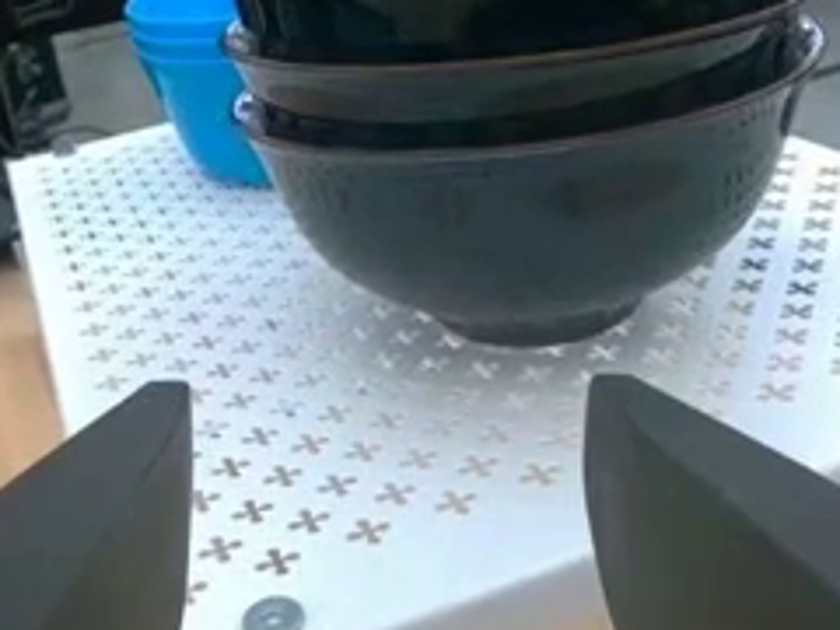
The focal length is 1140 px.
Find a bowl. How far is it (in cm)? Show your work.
Pixel: (516, 239)
Edge pixels: (307, 235), (772, 175)
Span in the image = √((772 − 307)² + (235 − 175)²) = 469 px
Physical span ≈ 8.8 cm
Depth = focal length × physical span ÷ span in the image = 1140 × 8.8 ÷ 469 = 21.4 cm
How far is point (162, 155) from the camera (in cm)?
43.1
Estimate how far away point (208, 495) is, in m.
0.211
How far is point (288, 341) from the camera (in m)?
0.265
